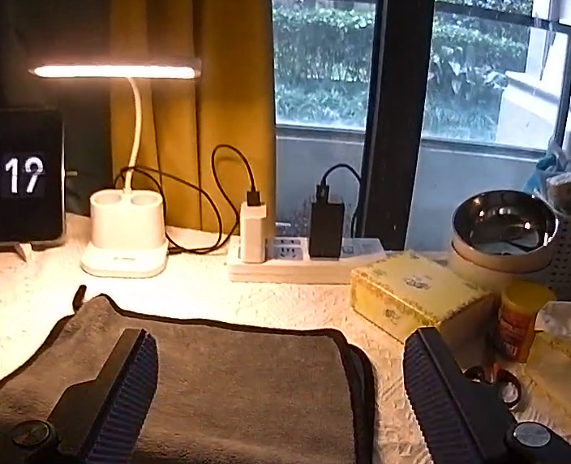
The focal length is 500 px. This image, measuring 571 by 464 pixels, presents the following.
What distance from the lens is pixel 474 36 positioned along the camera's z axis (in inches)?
81.57

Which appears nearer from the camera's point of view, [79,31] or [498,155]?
[79,31]

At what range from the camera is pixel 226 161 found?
612 millimetres

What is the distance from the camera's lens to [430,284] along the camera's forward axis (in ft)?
1.581

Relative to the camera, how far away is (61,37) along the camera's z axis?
0.566 m

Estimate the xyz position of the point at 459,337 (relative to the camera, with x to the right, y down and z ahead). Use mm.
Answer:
(167, 103, 456)

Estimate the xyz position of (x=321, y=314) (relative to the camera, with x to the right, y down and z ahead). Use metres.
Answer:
(0.038, 0.088, 0.527)

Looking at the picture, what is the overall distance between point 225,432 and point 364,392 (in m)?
0.127

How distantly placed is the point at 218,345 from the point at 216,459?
151 millimetres

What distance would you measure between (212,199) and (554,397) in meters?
0.463

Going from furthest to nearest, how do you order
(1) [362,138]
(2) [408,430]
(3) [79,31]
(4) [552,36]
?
(4) [552,36] > (1) [362,138] > (3) [79,31] > (2) [408,430]

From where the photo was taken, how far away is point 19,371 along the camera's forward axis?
0.384 meters

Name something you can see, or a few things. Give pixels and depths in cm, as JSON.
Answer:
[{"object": "yellow tissue box", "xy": [414, 294], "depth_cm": 46.6}, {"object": "towel", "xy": [239, 396], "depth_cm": 39.3}]

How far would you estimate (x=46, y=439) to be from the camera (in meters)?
0.075

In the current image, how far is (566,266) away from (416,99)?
1.040 feet

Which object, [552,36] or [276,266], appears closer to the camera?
[276,266]

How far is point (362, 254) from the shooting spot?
1.977ft

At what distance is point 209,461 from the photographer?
31.1 cm
